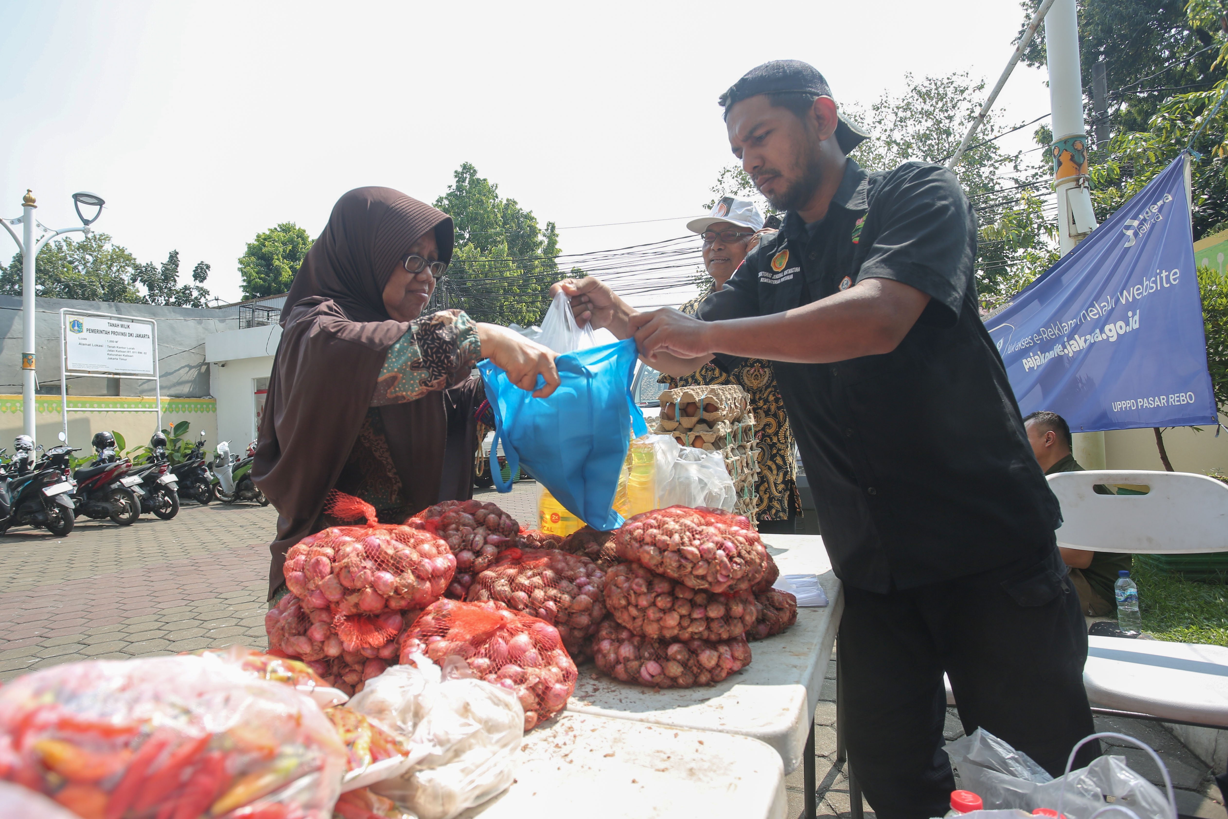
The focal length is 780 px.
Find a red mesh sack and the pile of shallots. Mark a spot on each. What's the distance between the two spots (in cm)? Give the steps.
Red mesh sack: at (498, 651), depth ≈ 94.2 cm
Pile of shallots: at (687, 597), depth ≈ 109.7 cm
Offset in the image plane ≈ 24.4 cm
Depth offset = 109.7 − 94.2 = 15.5 cm
Straight-line distance = √(offset in the image plane² + depth offset²) = √(24.4² + 15.5²) = 28.9 cm
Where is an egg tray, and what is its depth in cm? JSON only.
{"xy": [702, 398], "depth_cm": 267.2}
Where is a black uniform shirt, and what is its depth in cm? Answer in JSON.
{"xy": [905, 403], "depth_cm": 130.6}
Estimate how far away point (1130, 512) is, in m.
2.063
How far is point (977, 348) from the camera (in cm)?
132.2
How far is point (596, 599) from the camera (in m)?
1.130
